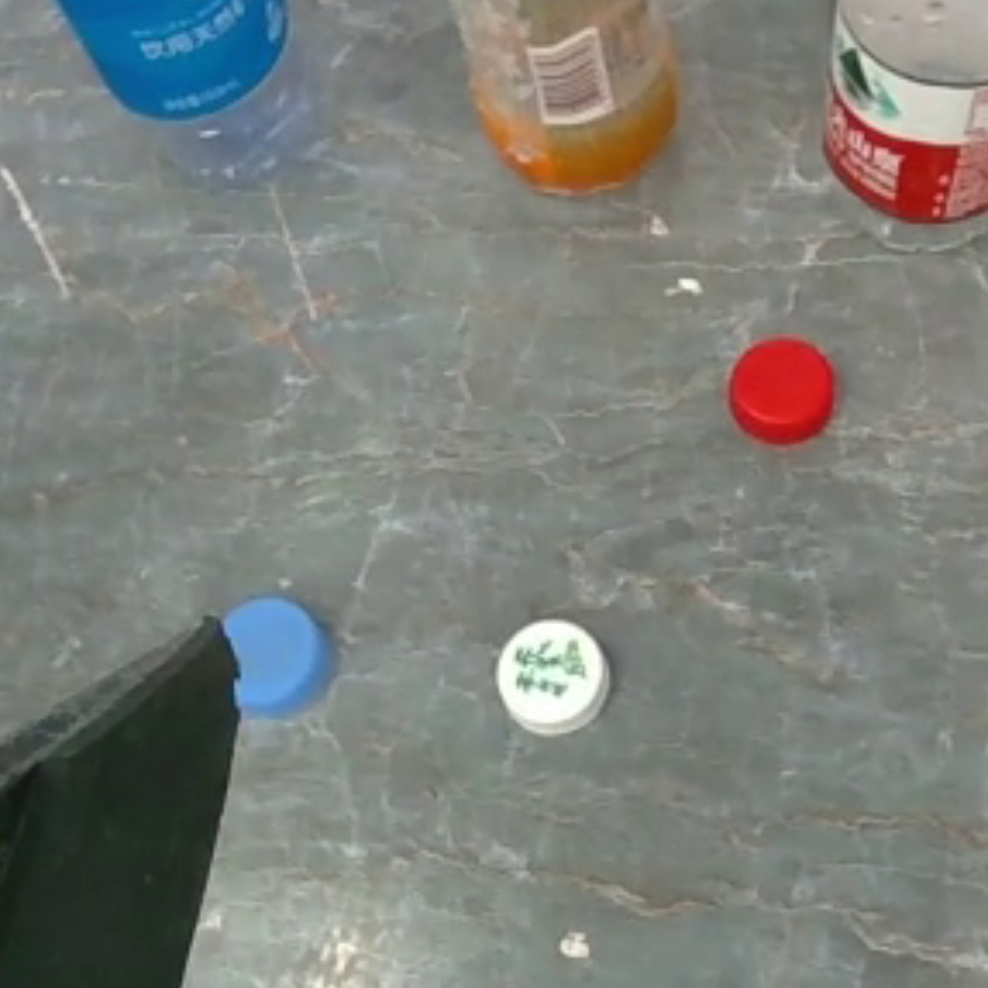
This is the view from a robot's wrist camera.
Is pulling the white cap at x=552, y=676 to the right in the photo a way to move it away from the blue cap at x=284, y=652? yes
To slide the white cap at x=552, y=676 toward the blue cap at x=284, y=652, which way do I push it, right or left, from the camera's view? left
